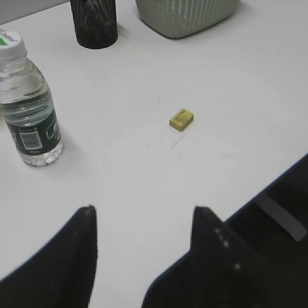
Tell me whether the basket at [183, 8] is closer to the camera than point [258, 11]. Yes or no? -> Yes
Tell me whether the small yellow eraser at [182, 118] is closer to the camera than point [1, 56]. Yes or no? -> No
Tell me whether point [47, 103] is closer to the camera than point [253, 285]. Yes or no? -> No
Tell me whether point [151, 185] is closer to the camera than point [246, 79]. Yes or no? -> Yes
